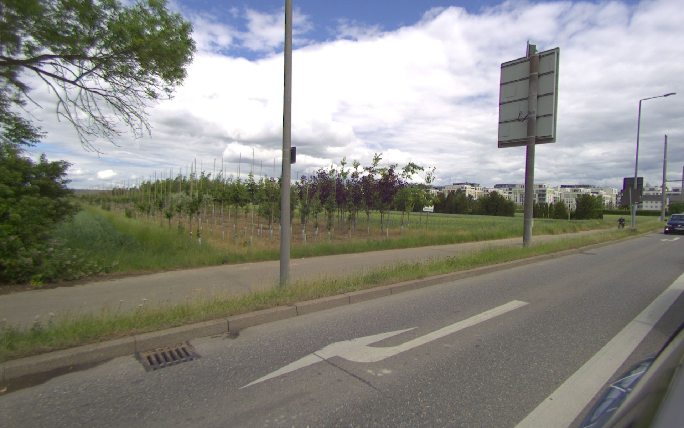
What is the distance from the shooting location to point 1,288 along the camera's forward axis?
7.43 m

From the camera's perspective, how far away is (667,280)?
7693 mm

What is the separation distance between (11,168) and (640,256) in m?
18.1

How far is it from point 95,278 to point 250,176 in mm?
8696

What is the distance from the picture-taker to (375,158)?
96.3 feet

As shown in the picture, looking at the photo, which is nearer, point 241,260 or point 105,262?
point 105,262

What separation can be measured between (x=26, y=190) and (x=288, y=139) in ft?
22.0

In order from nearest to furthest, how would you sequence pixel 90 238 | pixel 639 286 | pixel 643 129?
pixel 639 286
pixel 90 238
pixel 643 129

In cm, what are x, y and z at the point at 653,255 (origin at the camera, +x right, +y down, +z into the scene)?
(1065, 148, 1191)

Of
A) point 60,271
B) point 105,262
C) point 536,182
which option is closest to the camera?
point 60,271

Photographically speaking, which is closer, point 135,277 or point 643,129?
point 135,277

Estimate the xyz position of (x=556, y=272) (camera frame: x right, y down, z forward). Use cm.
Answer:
(537, 147, 866)

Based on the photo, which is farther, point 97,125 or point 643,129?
point 643,129

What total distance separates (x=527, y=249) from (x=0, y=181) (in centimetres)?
1460

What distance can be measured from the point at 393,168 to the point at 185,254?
19.1 meters

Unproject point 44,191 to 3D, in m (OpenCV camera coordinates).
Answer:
(-7.29, -0.44, 8.80)

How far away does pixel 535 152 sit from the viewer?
45.0 feet

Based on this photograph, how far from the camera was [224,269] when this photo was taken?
10574 mm

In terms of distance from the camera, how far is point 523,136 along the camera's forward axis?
1434cm

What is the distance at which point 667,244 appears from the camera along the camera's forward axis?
52.0 feet

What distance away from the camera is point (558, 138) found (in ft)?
44.7

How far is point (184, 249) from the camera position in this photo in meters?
14.2

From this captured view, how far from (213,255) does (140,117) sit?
4752mm
